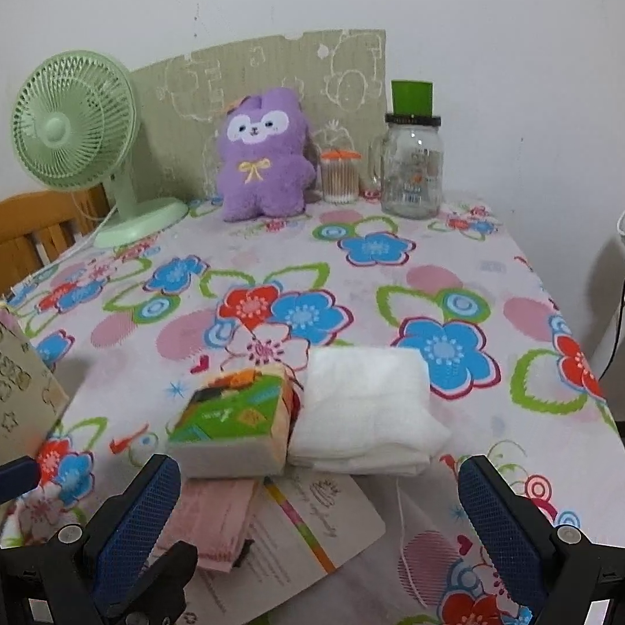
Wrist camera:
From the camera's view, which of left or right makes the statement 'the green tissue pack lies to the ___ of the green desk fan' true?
right

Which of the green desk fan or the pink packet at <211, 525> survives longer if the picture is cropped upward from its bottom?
the green desk fan

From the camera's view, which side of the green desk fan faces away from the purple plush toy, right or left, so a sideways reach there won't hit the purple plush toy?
left

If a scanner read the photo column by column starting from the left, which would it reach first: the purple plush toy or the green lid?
the purple plush toy

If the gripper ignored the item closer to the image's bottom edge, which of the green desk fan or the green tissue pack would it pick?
the green desk fan

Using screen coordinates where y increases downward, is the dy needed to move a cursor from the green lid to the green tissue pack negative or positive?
positive

